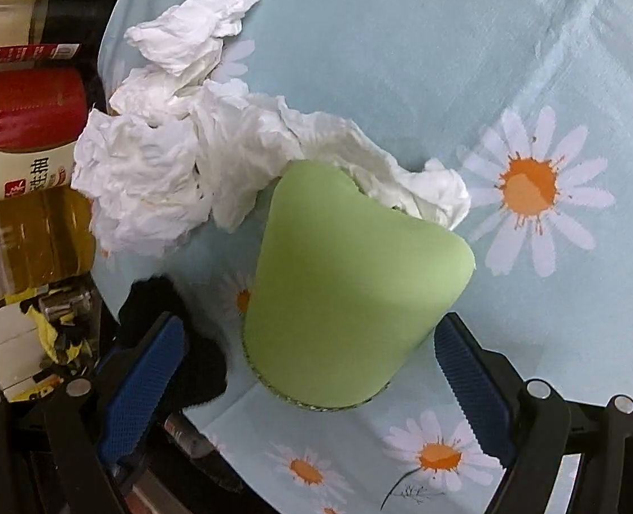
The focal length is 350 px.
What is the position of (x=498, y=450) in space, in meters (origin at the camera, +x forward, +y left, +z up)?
(0.067, -0.044, -0.048)

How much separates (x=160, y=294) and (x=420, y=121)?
147 millimetres

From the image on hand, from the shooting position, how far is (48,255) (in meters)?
0.24

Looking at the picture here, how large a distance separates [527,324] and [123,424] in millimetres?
128

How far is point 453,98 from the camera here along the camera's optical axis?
96mm

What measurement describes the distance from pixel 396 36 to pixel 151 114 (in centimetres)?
10.2

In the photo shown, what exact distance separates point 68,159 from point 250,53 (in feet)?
0.54

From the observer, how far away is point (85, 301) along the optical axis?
327 mm

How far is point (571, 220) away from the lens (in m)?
0.09

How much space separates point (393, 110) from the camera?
0.11 meters

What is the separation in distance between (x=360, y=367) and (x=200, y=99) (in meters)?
0.12

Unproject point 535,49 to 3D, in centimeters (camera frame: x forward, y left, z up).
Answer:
(7.6, -6.8, 6.1)

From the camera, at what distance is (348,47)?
0.11 meters

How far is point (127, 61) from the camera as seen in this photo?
6.89 inches

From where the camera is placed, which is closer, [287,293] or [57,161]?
[287,293]

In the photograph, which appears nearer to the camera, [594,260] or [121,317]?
[594,260]

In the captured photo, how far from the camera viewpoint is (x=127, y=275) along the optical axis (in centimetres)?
25.1

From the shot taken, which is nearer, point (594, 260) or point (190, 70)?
point (594, 260)

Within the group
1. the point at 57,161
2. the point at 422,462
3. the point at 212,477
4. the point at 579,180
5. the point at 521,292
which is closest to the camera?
the point at 579,180

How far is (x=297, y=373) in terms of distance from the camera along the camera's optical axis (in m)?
0.12

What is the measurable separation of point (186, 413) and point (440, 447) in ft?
0.72

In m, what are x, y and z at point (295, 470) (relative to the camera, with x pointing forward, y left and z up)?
(0.216, 0.014, -0.155)

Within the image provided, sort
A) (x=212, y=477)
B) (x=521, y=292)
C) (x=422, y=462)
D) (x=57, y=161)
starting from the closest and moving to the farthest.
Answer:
(x=521, y=292)
(x=422, y=462)
(x=57, y=161)
(x=212, y=477)
